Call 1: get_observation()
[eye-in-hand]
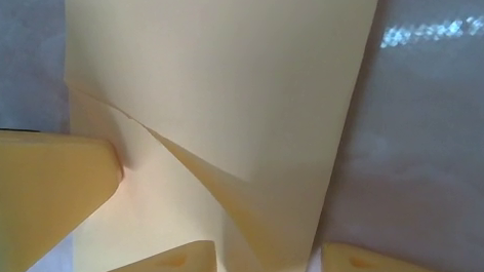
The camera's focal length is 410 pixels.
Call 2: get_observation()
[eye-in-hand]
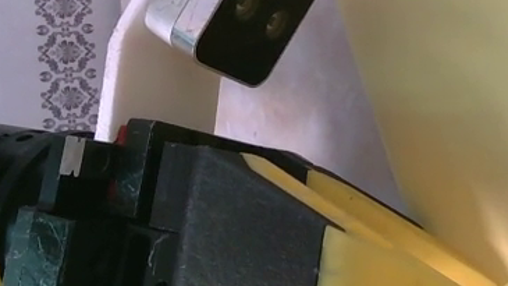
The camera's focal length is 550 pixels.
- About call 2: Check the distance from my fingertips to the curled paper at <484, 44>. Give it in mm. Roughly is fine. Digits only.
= 85
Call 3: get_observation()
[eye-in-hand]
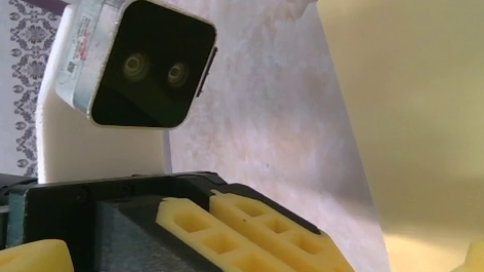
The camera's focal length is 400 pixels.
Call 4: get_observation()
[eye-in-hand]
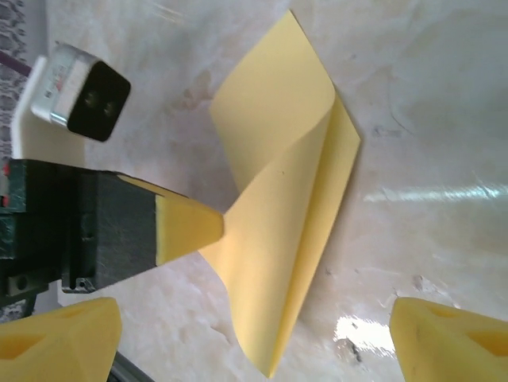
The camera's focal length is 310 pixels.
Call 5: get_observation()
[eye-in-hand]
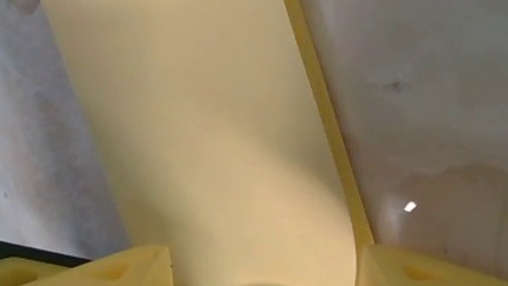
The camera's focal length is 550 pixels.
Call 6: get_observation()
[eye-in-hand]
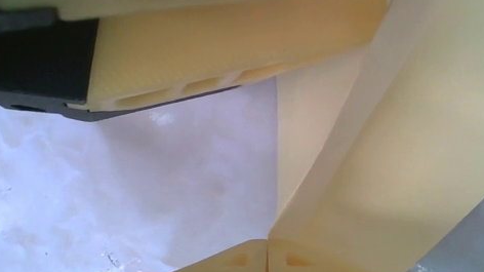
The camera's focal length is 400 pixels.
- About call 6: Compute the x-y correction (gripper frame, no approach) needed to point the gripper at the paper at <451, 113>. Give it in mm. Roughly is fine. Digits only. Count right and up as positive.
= [+55, +18]
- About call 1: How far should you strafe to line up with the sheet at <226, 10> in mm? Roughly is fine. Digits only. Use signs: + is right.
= -10
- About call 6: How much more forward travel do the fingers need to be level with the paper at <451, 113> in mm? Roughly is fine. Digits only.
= 40
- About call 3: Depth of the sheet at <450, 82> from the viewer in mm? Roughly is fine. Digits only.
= 138
